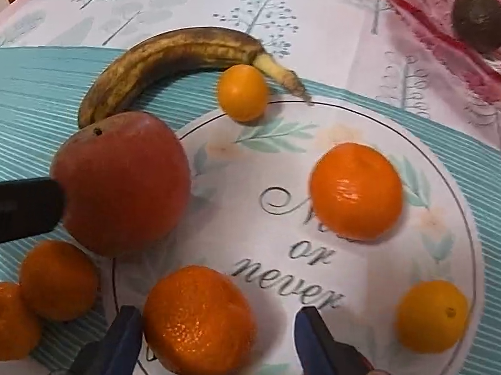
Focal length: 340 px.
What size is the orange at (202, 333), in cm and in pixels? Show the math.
True size: about 4.1 cm
Edges: (171, 273), (224, 374)
Size in the image = sqrt((224 - 171)^2 + (374 - 273)^2) = 114 px
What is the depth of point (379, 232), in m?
0.137
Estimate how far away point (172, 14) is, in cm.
27.2
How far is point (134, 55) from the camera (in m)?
0.200
